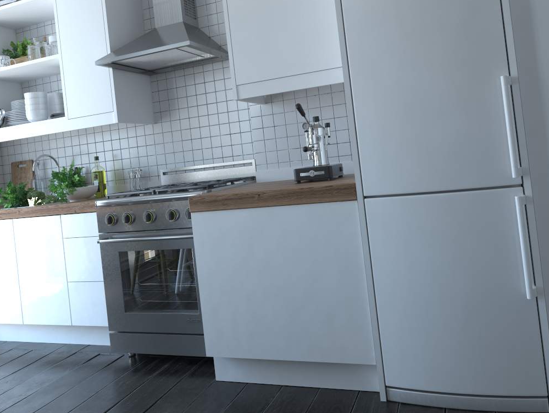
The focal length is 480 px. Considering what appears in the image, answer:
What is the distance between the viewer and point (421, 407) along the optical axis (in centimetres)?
196

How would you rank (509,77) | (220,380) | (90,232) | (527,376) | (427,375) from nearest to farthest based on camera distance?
(509,77) → (527,376) → (427,375) → (220,380) → (90,232)

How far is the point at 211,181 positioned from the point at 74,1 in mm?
1418

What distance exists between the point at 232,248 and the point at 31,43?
8.38ft

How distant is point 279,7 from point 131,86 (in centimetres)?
121

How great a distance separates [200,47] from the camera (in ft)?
8.51

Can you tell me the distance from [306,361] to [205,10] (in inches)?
85.1

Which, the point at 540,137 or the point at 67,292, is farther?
the point at 67,292

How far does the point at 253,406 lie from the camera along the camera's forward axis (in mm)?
2115

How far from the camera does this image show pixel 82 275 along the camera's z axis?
2965 mm

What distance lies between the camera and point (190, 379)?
8.04 feet

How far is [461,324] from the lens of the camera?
6.09ft

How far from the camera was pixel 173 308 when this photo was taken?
101 inches

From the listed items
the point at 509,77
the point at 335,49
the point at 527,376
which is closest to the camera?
the point at 509,77

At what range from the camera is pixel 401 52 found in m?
1.79

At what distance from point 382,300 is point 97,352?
71.3 inches

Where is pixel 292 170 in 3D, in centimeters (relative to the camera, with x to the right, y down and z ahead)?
(10, -21, 277)

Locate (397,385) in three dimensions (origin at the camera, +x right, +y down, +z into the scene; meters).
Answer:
(0.48, 0.70, 2.00)

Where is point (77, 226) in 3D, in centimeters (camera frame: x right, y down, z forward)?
(-118, 11, 293)

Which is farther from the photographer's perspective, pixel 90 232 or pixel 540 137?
pixel 90 232

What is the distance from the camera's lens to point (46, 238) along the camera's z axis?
3.03m

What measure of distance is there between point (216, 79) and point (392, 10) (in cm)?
150

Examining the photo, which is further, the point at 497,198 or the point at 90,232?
the point at 90,232
